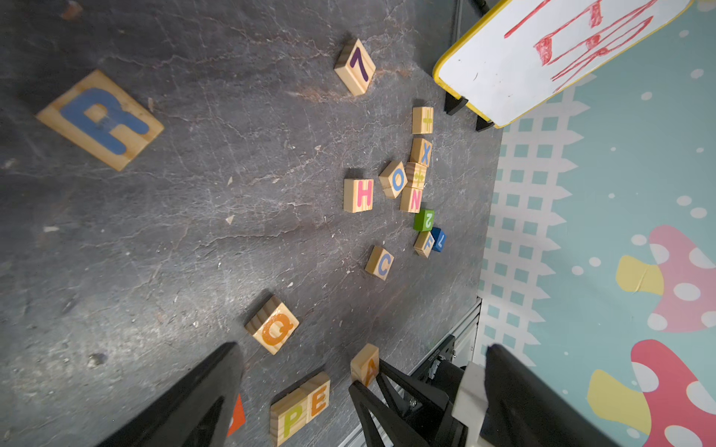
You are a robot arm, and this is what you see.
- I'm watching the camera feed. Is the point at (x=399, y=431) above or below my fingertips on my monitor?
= Below.
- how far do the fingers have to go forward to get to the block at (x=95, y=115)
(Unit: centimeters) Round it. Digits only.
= 5
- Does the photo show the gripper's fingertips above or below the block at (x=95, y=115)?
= Below.
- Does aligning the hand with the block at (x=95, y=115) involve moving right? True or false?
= False.
